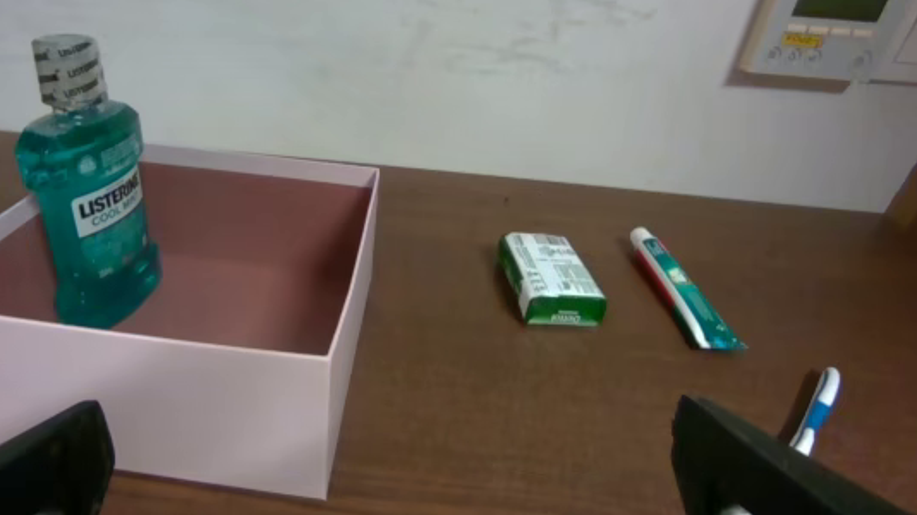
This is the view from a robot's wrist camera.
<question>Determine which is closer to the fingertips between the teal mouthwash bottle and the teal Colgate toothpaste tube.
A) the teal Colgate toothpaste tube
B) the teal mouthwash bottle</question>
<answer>B</answer>
